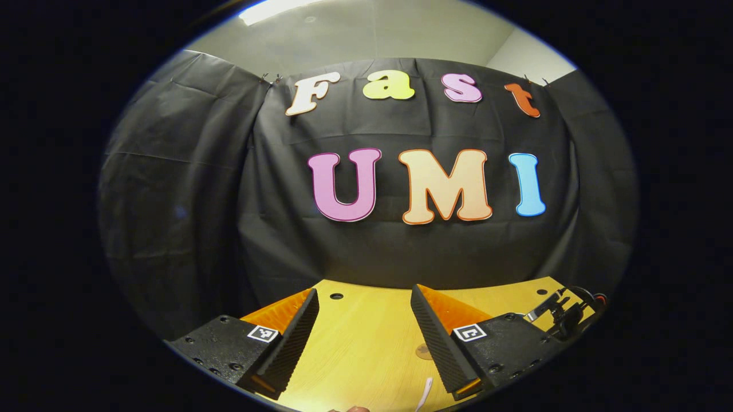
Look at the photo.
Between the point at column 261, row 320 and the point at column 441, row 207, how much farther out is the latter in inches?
21.8
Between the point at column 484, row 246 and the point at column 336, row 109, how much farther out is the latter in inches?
3.5
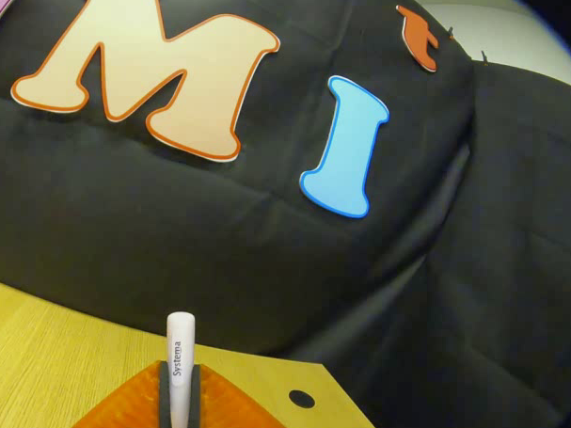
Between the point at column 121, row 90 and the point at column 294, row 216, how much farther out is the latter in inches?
7.0
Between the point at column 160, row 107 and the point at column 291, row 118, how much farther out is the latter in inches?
4.3
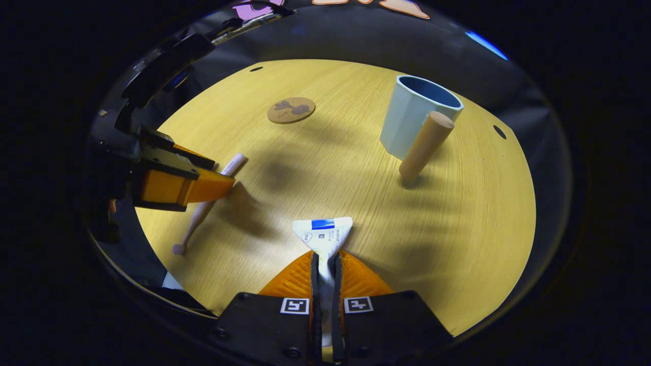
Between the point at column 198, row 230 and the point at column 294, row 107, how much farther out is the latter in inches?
3.5
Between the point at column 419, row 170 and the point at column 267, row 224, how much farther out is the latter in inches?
1.0
